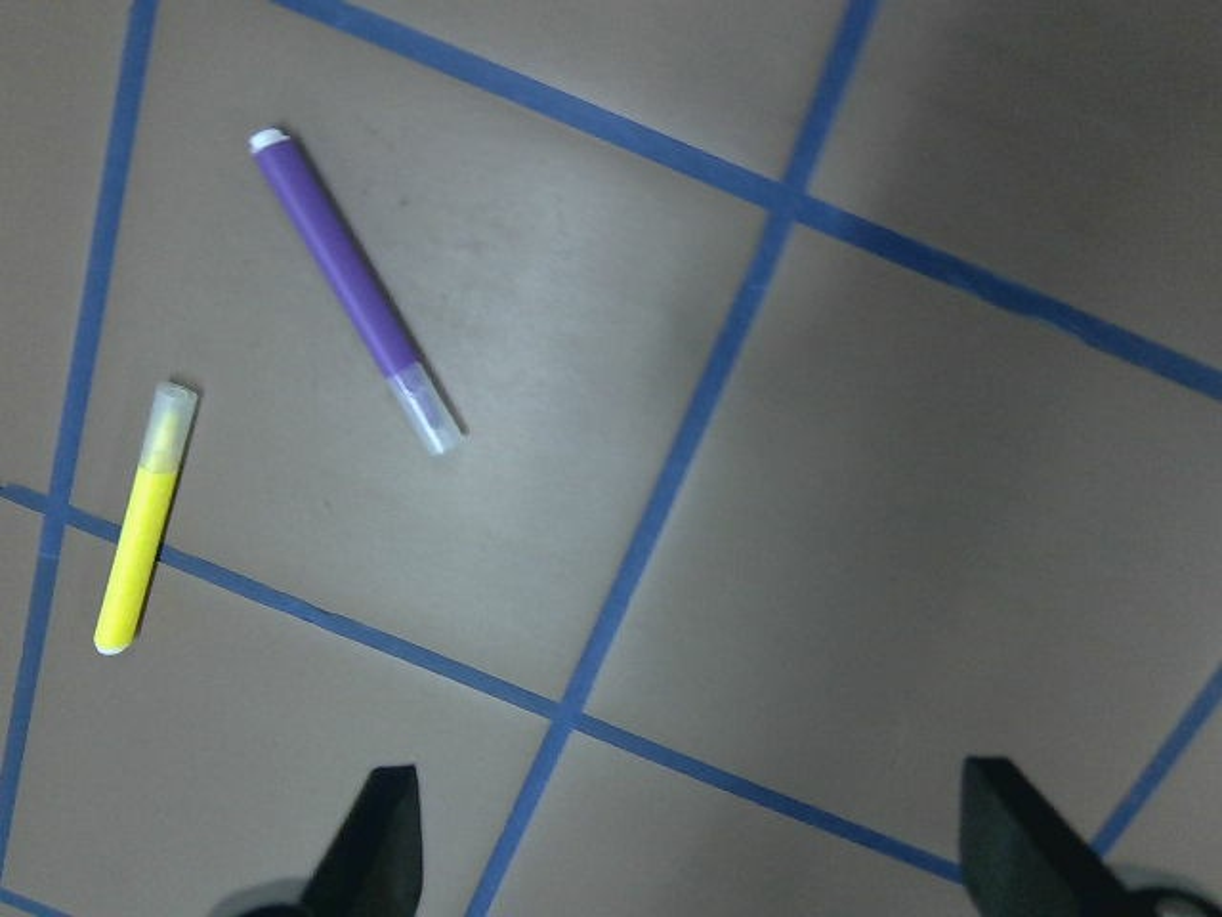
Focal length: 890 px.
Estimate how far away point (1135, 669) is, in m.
0.368
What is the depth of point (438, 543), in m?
0.379
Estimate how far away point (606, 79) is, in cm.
31.3
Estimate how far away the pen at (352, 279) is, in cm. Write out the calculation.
Actual size ≈ 13.5 cm
Edges: (264, 130), (452, 447)
Apparent size = √((452 - 264)² + (447 - 130)²) = 369 px
Depth = focal length × actual size / apparent size = 890 × 13.5 / 369 = 32.6 cm
